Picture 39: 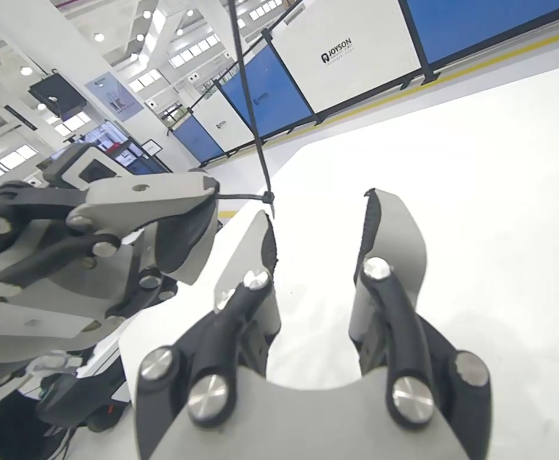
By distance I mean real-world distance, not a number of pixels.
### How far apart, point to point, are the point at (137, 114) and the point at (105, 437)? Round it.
about 4.1 meters

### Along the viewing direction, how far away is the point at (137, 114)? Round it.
about 4.2 meters

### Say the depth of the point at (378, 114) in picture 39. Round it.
about 2.0 meters

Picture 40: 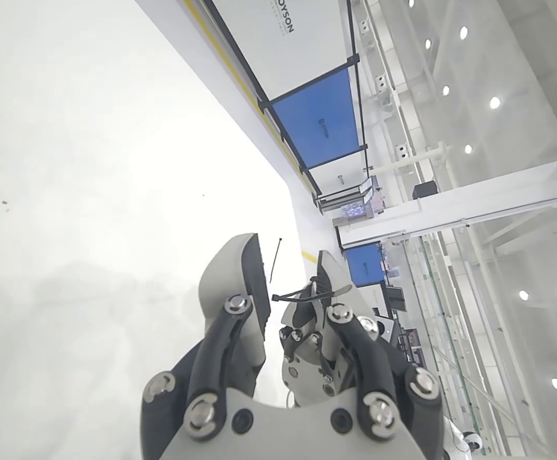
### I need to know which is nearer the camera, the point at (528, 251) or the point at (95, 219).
the point at (95, 219)

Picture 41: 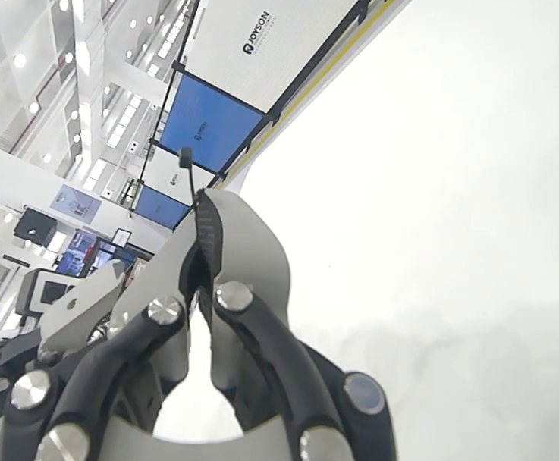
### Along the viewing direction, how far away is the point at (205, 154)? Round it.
about 3.8 meters

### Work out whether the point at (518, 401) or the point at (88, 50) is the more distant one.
the point at (88, 50)

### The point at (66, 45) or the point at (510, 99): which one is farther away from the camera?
the point at (66, 45)

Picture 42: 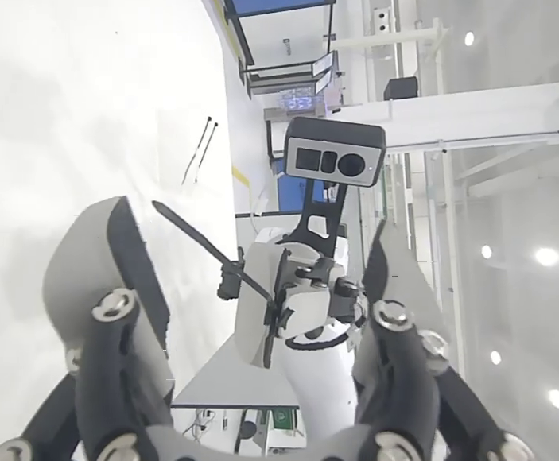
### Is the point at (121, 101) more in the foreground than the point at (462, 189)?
yes

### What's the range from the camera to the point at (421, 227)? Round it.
about 4.9 meters

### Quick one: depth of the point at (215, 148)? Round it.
about 0.6 meters

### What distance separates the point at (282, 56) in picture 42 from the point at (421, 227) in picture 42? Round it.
about 2.9 meters

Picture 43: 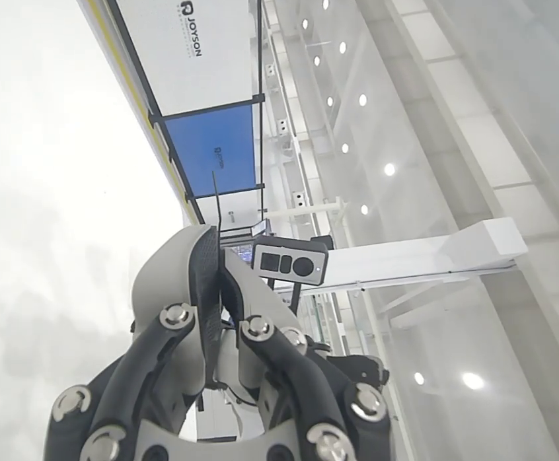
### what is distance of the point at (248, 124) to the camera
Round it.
about 2.7 meters

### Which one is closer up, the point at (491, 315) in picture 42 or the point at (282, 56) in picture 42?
the point at (282, 56) in picture 42

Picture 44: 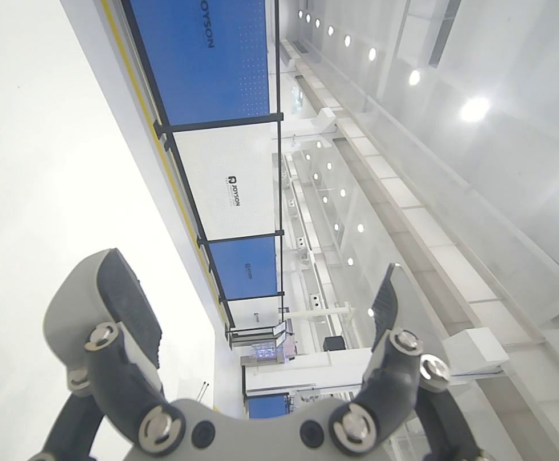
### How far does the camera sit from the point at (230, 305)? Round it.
about 3.6 meters

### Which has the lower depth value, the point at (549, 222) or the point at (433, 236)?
the point at (549, 222)

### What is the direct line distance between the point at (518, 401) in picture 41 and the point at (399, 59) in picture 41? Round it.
about 0.3 meters

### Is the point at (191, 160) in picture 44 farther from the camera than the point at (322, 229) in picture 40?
no

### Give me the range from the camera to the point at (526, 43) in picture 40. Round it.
about 2.6 meters

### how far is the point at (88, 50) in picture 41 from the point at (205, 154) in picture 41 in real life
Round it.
about 3.4 meters

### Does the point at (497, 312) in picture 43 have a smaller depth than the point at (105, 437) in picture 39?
no

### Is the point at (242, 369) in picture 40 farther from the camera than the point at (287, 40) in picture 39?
no

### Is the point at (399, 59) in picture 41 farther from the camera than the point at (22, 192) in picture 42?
yes

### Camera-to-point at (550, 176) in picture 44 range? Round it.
about 2.5 meters

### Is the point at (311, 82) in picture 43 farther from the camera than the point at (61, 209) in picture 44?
yes

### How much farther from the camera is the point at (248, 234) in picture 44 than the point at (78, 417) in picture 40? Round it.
2.7 meters

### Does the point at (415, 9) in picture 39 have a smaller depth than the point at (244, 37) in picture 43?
yes

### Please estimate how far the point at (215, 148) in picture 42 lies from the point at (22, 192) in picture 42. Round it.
about 0.4 meters

